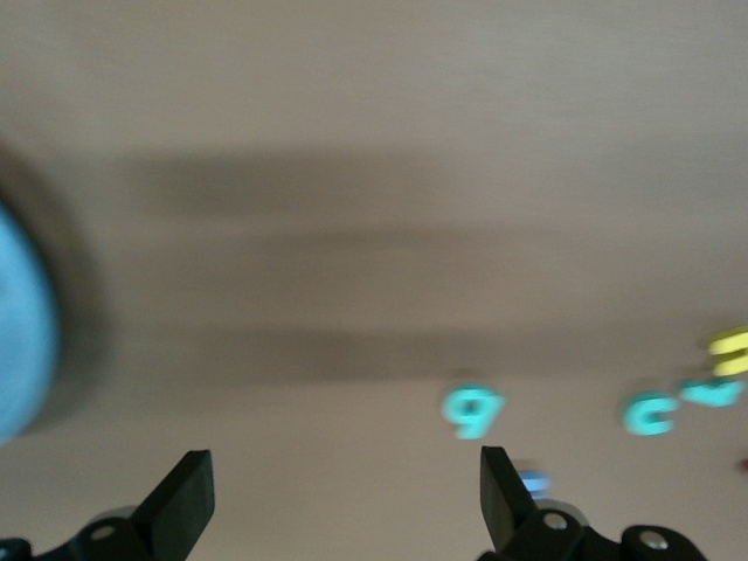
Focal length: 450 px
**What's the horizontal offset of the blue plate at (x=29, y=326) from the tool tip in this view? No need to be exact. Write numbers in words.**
Left by eighteen centimetres.

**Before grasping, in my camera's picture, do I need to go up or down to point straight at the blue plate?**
Up.

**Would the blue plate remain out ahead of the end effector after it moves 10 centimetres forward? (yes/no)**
No.

